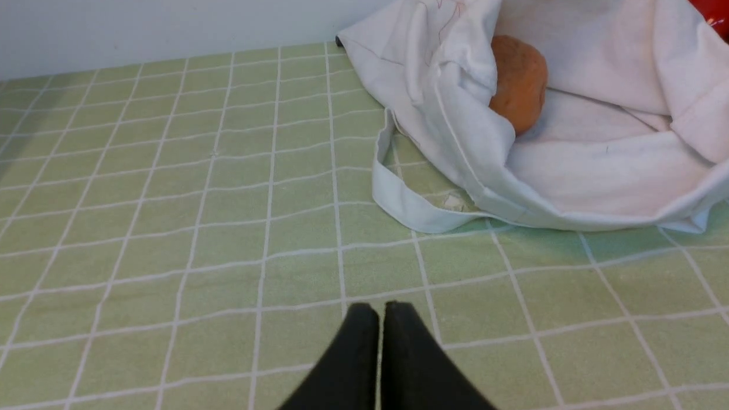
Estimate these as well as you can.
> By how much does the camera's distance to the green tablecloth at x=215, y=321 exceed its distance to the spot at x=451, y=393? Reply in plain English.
From the viewpoint, the green tablecloth at x=215, y=321 is farther than the spot at x=451, y=393 by approximately 20.2 cm.
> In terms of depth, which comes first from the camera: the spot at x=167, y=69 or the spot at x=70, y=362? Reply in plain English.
Of the spot at x=167, y=69 and the spot at x=70, y=362, nearest the camera position is the spot at x=70, y=362.
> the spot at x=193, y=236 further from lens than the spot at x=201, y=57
no
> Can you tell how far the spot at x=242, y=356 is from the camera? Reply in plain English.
The distance between the lens and the spot at x=242, y=356 is 26.4 cm.
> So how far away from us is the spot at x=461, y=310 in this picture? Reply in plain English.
In camera coordinates, the spot at x=461, y=310 has a depth of 27.4 cm.
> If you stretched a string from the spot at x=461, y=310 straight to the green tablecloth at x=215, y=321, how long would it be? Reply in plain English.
A straight line from the spot at x=461, y=310 to the green tablecloth at x=215, y=321 would be 12.9 cm long.
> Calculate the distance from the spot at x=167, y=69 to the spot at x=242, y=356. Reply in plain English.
Measured in 3D, the distance from the spot at x=167, y=69 to the spot at x=242, y=356 is 33.5 cm.
